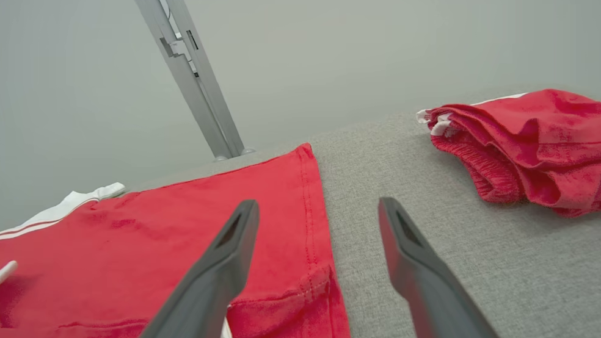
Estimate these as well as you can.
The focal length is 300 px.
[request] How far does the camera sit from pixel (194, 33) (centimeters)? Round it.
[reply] Around 58 cm.
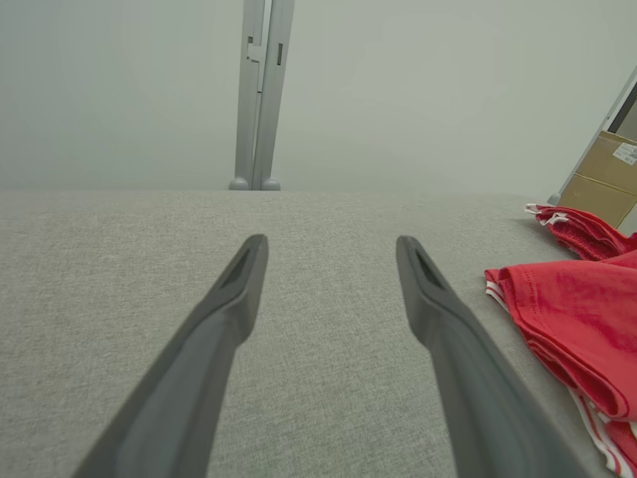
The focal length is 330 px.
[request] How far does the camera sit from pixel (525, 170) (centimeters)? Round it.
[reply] Around 94 cm.
